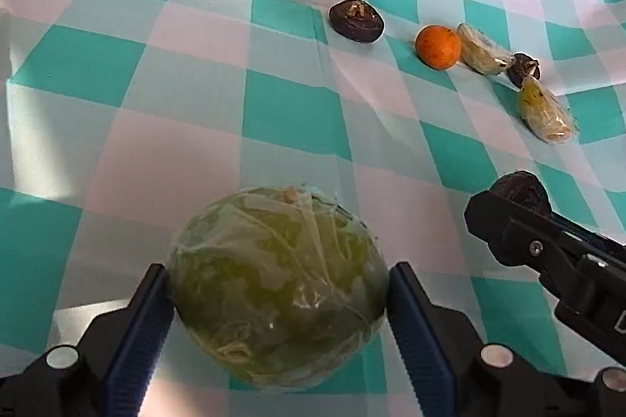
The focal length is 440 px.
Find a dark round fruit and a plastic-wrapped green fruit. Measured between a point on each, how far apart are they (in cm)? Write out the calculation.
Dark round fruit: pixel (355, 20), depth ≈ 30.6 cm
Plastic-wrapped green fruit: pixel (277, 278), depth ≈ 9.6 cm
Offset across the image ≈ 14.3 cm
Depth offset = 30.6 - 9.6 = 21.0 cm
Straight-line distance = √(offset across the image² + depth offset²) = √(14.3² + 21.0²) = 25.4 cm
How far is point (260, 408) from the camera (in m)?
0.119
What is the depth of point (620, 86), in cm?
34.7
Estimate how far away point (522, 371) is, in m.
0.068
